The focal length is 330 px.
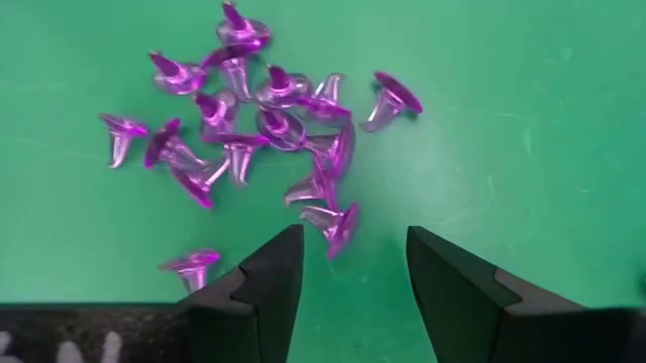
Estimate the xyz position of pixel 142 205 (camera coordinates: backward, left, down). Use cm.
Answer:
(-13.9, 7.7, 0.9)

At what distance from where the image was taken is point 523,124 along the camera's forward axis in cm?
13.0

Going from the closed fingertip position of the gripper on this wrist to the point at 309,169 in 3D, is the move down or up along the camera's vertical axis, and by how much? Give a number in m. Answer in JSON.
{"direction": "up", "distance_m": 0.024}

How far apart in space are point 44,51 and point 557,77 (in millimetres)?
229

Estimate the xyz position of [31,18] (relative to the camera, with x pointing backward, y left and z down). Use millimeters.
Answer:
(-158, 142, -80)

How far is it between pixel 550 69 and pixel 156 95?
16.7cm

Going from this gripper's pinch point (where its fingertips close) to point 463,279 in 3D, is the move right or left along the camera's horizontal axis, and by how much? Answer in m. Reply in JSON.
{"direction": "right", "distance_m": 0.019}

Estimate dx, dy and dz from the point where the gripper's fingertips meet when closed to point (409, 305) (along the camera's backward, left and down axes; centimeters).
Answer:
(-1.5, -2.2, 2.7)

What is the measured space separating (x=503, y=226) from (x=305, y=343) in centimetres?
8.8

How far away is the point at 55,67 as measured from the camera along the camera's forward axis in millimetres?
153

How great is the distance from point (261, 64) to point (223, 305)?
0.370ft

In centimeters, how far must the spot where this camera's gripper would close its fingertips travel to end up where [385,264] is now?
2.5

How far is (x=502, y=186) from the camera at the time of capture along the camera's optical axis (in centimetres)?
12.7

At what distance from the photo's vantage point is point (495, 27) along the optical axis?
136 mm

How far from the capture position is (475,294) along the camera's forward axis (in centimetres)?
6.5

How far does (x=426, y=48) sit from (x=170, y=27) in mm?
116

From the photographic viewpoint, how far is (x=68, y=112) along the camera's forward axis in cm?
14.8

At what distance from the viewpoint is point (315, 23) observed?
144mm

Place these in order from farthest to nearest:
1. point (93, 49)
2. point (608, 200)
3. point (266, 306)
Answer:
point (93, 49)
point (608, 200)
point (266, 306)

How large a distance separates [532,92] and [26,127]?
22.2 cm

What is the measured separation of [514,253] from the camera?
4.85 inches

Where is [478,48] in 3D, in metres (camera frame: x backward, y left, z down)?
(-0.136, -0.064, -0.056)

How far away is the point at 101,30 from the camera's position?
153 mm

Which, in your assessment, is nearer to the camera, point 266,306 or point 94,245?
point 266,306

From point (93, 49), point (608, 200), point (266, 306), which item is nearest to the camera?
point (266, 306)

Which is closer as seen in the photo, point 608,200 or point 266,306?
point 266,306

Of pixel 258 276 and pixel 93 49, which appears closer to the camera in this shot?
pixel 258 276
